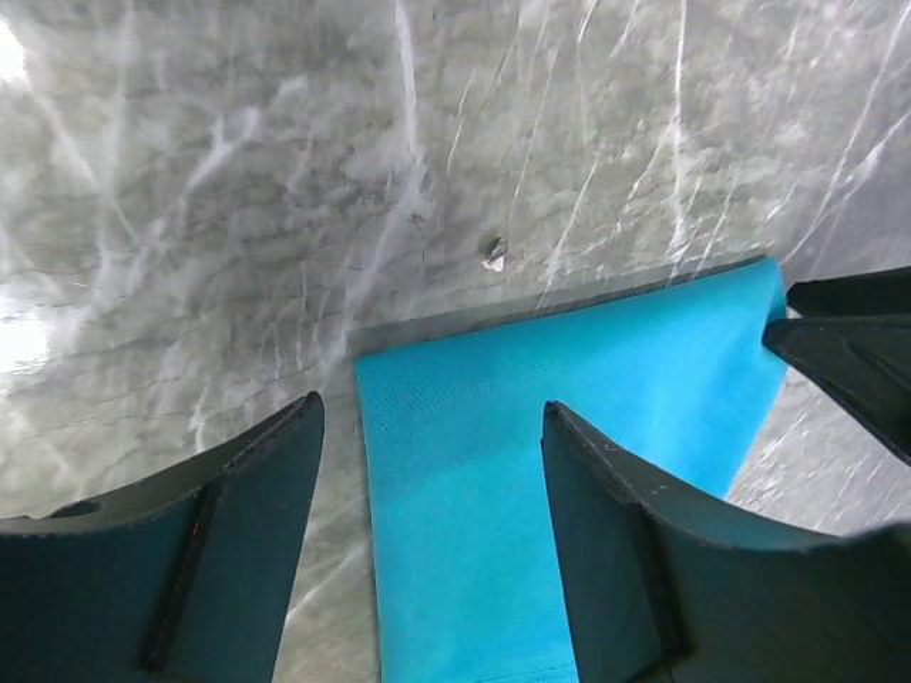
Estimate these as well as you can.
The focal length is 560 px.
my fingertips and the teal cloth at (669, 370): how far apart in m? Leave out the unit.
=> 0.132
